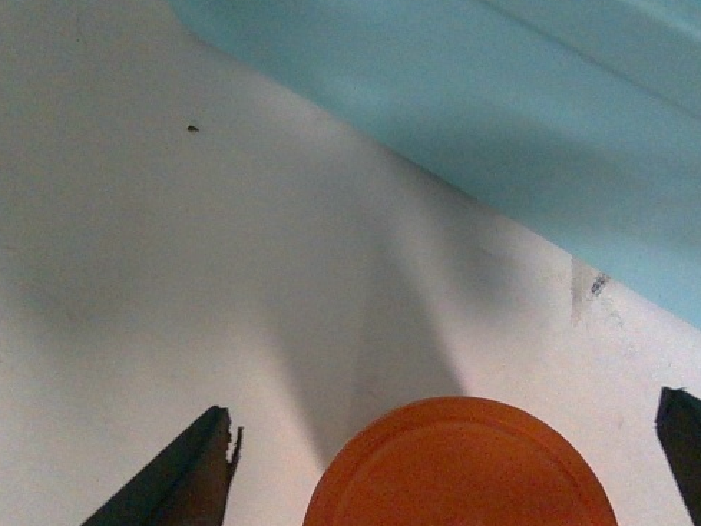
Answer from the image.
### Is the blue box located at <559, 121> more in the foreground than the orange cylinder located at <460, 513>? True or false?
False

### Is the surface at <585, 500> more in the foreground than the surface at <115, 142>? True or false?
True

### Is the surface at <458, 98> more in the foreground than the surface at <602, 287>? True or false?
True

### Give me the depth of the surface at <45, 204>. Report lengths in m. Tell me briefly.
Approximately 0.176 meters.

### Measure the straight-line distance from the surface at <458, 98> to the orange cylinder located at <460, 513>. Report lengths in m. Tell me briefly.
Approximately 0.087 meters.

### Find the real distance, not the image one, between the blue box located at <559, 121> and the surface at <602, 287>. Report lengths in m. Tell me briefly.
Estimated: 0.076 meters.

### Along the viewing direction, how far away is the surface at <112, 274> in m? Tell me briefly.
0.170 meters.

